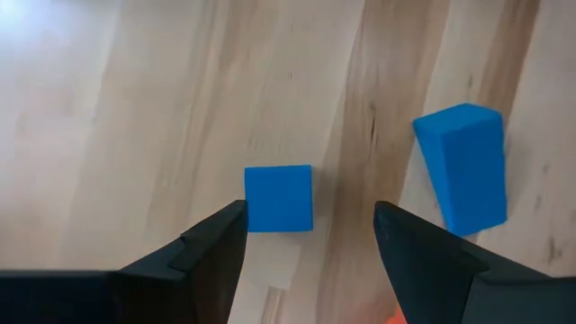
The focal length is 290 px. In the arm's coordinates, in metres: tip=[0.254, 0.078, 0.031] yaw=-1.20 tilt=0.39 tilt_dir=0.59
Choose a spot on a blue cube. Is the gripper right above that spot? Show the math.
Blue cube: at (280, 198)
Spot straight below the gripper: (317, 202)
Offset right in the image ≈ -0.017 m
Offset up in the image ≈ 0.004 m
Image right, in the arm's axes = (cos(yaw), sin(yaw)) = (cos(-1.20), sin(-1.20)) = (0.362, -0.932)
Image up, in the arm's axes = (-sin(yaw), cos(yaw)) = (0.932, 0.362)
Move = offset right * image right + offset up * image up = -0.017 * (0.362, -0.932) + 0.004 * (0.932, 0.362) = (-0.002, 0.017) m
New position = tip + move = (0.254, 0.078) + (-0.002, 0.017) = (0.252, 0.095) m
Length of the move = sqrt((-0.002)^2 + 0.017^2) = 0.017 m
Lined up (within 0.02 m)? 0.017 < 0.02, so yes
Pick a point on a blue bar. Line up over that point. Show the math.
Blue bar: at (462, 166)
Spot straight below the gripper: (317, 202)
Offset right in the image ≈ 0.070 m
Offset up in the image ≈ 0.018 m
Image right, in the arm's axes = (cos(yaw), sin(yaw)) = (cos(-1.20), sin(-1.20)) = (0.362, -0.932)
Image up, in the arm's axes = (-sin(yaw), cos(yaw)) = (0.932, 0.362)
Move = offset right * image right + offset up * image up = 0.070 * (0.362, -0.932) + 0.018 * (0.932, 0.362) = (0.042, -0.059) m
New position = tip + move = (0.254, 0.078) + (0.042, -0.059) = (0.296, 0.019) m
Length of the move = sqrt(0.042^2 + (-0.059)^2) = 0.072 m
Lined up before moving (within 0.02 m)? 0.072 >= 0.02, so no
